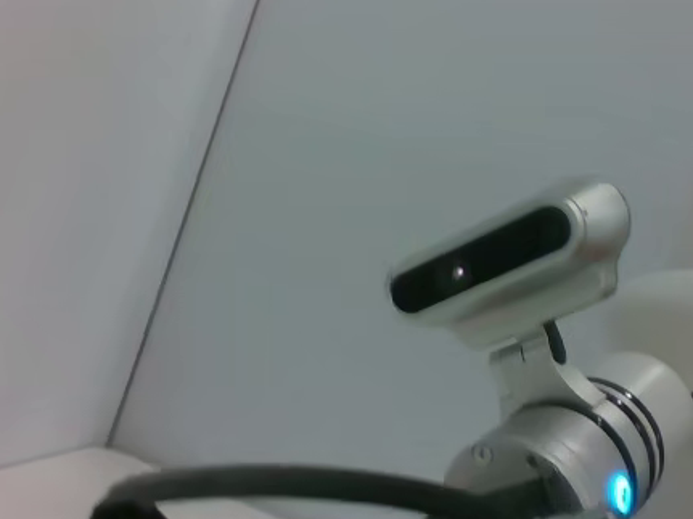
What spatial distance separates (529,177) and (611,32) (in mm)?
130

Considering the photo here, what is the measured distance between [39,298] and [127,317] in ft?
0.447

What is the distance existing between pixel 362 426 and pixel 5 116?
14.52 inches

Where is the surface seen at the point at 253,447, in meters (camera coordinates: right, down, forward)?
(-0.078, 0.158, 0.824)

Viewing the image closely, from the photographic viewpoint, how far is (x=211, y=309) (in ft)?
2.751

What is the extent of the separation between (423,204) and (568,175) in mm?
118

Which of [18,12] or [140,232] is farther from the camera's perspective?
[140,232]

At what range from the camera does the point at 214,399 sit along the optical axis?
0.833m

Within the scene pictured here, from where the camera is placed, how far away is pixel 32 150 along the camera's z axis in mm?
633

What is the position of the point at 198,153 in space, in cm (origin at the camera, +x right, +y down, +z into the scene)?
(-12.7, -9.1, 84.6)

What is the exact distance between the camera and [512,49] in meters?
0.789

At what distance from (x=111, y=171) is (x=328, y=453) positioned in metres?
0.286

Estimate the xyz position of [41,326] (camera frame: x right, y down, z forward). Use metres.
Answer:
(-0.214, 0.047, 0.699)

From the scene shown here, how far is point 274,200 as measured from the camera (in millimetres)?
832

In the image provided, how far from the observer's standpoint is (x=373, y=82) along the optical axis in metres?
0.818

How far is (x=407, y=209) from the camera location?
80.1 centimetres

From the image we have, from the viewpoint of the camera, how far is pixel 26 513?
66.1cm

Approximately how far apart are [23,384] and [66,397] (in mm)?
67

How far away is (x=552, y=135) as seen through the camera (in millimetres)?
775

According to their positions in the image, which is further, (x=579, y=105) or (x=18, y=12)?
(x=579, y=105)

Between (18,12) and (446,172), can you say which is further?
(446,172)
